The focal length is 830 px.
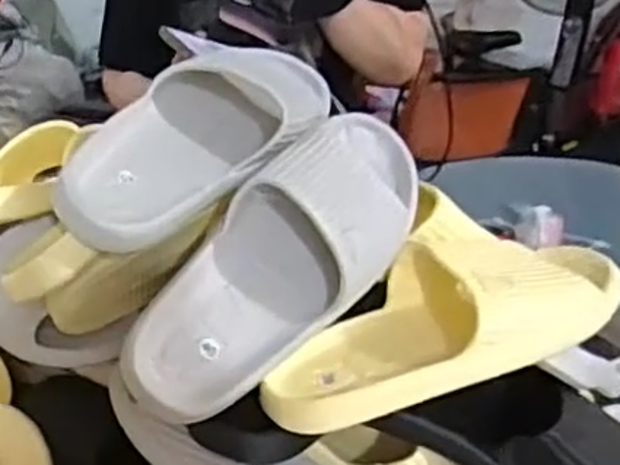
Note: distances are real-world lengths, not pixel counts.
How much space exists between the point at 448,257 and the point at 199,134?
194mm

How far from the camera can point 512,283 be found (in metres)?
0.56

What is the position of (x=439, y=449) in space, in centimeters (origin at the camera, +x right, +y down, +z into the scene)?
(8.8, 15.8, 62.8)

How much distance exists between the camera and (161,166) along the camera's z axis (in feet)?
1.87

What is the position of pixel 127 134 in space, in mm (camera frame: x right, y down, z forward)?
(-126, -68, 566)

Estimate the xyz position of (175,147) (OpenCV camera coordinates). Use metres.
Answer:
(-0.095, -0.059, 0.579)

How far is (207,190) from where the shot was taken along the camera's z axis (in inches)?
22.52

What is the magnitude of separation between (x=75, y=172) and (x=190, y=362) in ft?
0.48

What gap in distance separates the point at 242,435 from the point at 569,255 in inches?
10.06

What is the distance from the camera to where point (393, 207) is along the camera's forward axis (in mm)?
611

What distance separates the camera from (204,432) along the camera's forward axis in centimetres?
55.7

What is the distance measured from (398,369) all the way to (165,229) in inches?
6.89

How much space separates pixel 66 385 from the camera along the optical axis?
0.60 metres

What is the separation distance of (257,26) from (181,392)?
60.4 cm

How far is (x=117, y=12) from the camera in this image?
1237mm

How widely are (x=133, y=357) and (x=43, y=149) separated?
0.875ft

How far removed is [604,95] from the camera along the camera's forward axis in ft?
9.32

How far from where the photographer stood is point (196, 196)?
57.0 cm
